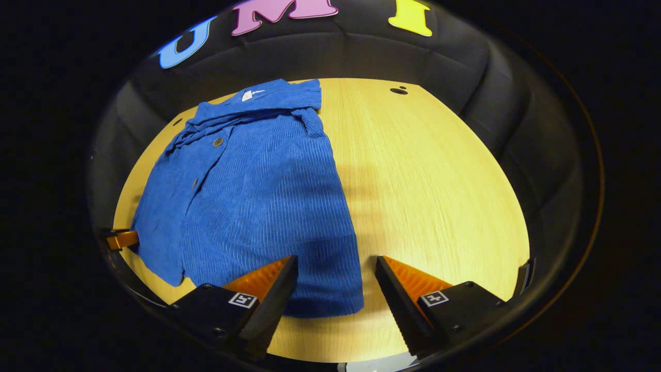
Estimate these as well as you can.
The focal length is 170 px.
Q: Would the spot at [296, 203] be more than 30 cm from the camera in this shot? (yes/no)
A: No
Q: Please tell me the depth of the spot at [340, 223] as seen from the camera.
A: 16.2 cm
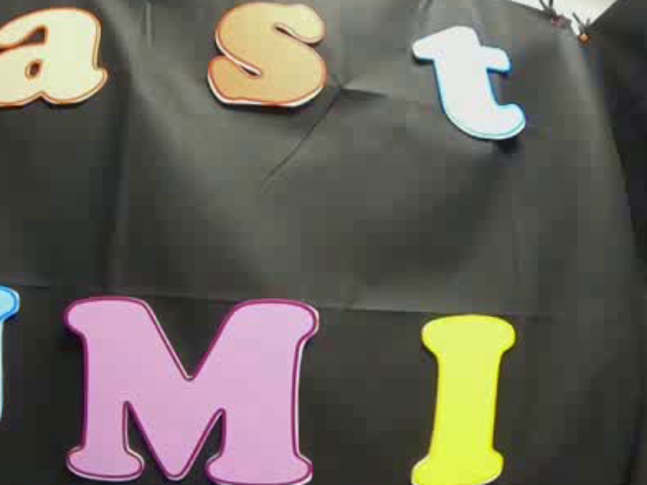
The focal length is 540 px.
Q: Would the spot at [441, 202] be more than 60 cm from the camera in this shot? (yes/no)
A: Yes
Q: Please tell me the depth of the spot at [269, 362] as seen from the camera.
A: 72.8 cm
